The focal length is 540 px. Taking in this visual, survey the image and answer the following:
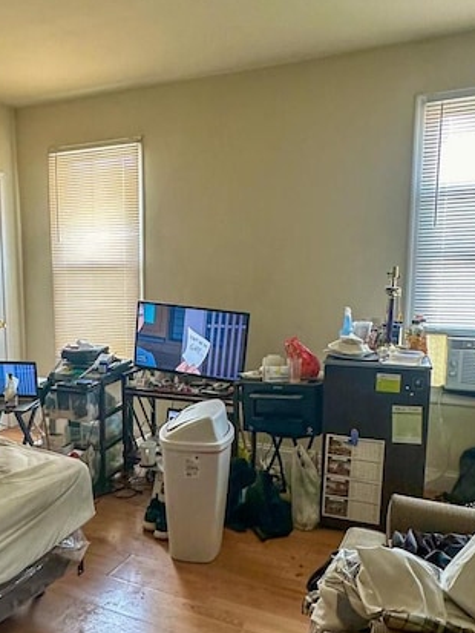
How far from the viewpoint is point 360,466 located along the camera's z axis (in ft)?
9.37

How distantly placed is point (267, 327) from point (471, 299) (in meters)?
1.26

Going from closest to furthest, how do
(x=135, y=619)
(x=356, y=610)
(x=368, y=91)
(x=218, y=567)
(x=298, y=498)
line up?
(x=356, y=610) < (x=135, y=619) < (x=218, y=567) < (x=298, y=498) < (x=368, y=91)

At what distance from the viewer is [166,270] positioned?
13.2 feet

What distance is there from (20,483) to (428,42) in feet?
10.8

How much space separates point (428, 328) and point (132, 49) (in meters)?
2.51

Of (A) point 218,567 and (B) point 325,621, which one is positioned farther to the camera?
(A) point 218,567

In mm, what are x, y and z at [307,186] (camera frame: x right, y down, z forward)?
(425, -834, 3640)

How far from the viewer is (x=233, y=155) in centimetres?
379

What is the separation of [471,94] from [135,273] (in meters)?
2.45

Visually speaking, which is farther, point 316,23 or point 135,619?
point 316,23

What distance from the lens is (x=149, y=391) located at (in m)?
3.35

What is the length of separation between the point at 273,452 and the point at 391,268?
1.35m

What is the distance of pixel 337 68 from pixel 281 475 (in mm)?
2535

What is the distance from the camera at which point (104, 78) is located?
12.6 feet

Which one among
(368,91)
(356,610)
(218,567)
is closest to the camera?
(356,610)

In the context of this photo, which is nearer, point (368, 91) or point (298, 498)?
point (298, 498)

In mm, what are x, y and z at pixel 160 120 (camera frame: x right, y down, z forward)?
(-593, -1418, 3982)

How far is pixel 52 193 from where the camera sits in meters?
4.37

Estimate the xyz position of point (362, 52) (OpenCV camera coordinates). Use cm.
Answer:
(73, -159, 351)

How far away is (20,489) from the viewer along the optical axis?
176 cm

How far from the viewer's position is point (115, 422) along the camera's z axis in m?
3.41

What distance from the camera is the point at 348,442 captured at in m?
2.85
